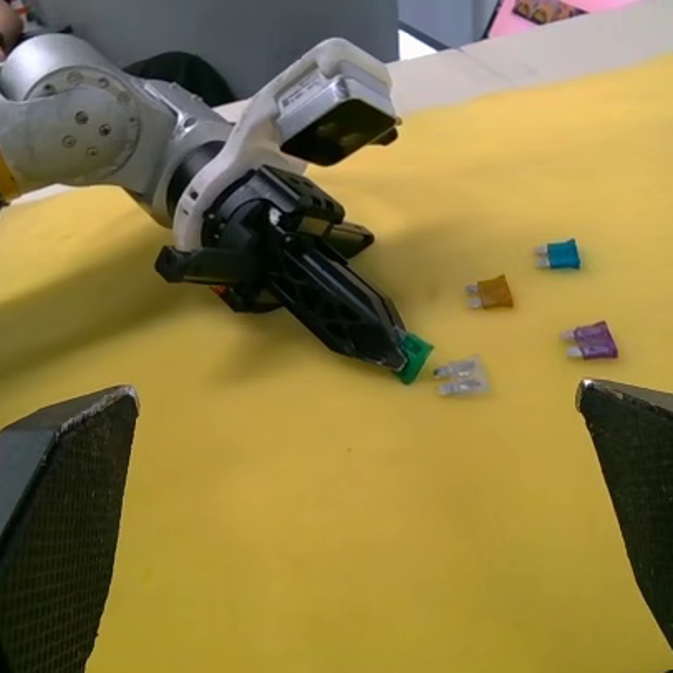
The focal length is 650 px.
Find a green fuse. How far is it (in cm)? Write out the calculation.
Position in the image: (418, 350)
Edge pixels: (399, 376), (421, 339)
Span in the image = sqrt((421 - 399)**2 + (376 - 339)**2) = 43 px
Physical span ~ 1.8 cm
Depth = focal length * physical span / span in the image = 650 * 1.8 / 43 = 27.2 cm
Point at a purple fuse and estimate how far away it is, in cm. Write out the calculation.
Position in the image: (590, 342)
Edge pixels: (569, 349), (612, 339)
Span in the image = sqrt((612 - 569)**2 + (349 - 339)**2) = 44 px
Physical span ~ 1.7 cm
Depth = focal length * physical span / span in the image = 650 * 1.7 / 44 = 25.1 cm
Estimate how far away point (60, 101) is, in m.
0.286
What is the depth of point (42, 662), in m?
0.067
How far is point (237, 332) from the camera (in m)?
0.299
